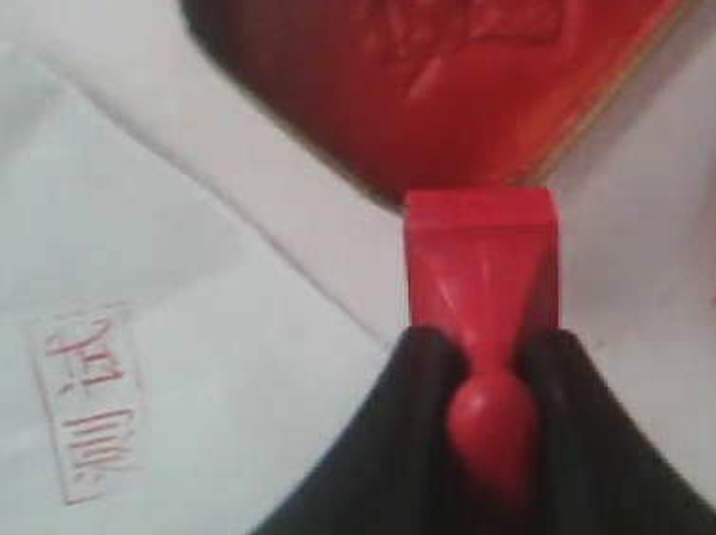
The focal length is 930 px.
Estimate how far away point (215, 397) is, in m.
0.202
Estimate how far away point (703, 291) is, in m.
0.209
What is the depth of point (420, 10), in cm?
19.0
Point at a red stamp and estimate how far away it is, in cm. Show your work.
Position in the image: (82, 353)
Edges: (75, 313), (112, 490)
Size in the image = √((112 − 75)² + (490 − 313)²) = 181 px
Actual size ≈ 3.9 cm
Distance from the camera = focal length × actual size / size in the image = 930 × 3.9 / 181 = 20.0 cm
